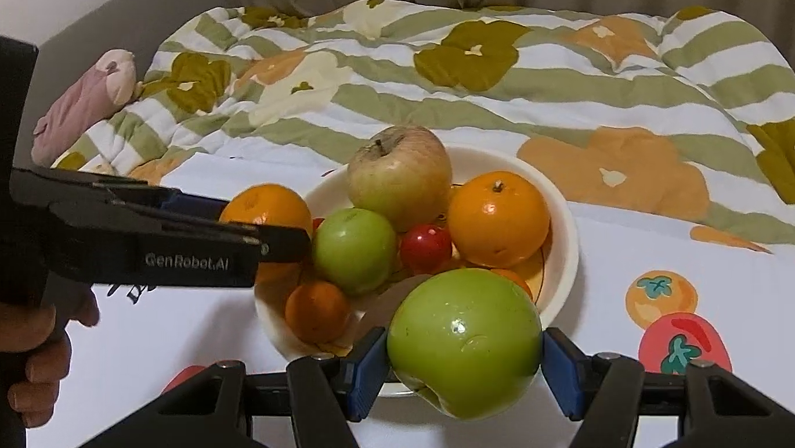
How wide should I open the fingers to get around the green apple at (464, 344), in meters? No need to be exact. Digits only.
0.05
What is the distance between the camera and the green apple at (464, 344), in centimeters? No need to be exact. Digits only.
12
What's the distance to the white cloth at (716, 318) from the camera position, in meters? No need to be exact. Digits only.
0.23
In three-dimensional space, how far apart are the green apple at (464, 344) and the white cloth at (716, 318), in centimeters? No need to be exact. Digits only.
19
